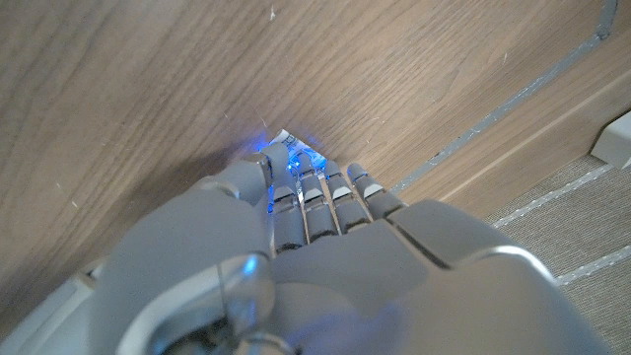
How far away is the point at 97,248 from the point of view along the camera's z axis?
20.1cm

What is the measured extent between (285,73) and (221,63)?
0.04 metres

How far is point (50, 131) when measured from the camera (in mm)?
135

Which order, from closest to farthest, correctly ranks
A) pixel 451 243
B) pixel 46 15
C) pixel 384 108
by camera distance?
1. pixel 451 243
2. pixel 46 15
3. pixel 384 108

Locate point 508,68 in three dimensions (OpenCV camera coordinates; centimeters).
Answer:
(18.6, -9.9, 20.8)

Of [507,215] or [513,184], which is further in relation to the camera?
[507,215]

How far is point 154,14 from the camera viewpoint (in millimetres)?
116

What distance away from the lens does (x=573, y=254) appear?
35.4 centimetres

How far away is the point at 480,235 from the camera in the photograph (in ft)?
0.20

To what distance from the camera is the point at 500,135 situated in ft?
0.89

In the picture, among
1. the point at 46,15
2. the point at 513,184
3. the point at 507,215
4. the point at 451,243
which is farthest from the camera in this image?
the point at 507,215

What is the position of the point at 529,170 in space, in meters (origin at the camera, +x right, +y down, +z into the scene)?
(0.352, -0.018, 0.354)

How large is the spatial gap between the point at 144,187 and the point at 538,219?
58.4 cm

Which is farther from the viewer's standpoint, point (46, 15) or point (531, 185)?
point (531, 185)

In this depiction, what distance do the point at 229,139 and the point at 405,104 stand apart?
0.16 metres

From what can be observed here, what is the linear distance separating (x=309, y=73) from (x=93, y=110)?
0.14m

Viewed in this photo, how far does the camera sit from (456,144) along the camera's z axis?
0.26 metres

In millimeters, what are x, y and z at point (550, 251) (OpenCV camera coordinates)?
(401, 106, 369)

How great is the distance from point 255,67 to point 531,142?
37.5cm

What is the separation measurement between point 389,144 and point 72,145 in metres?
0.25

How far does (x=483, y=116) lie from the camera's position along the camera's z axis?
9.49 inches

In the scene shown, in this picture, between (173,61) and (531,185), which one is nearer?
(173,61)

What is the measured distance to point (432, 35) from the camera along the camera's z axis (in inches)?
6.55
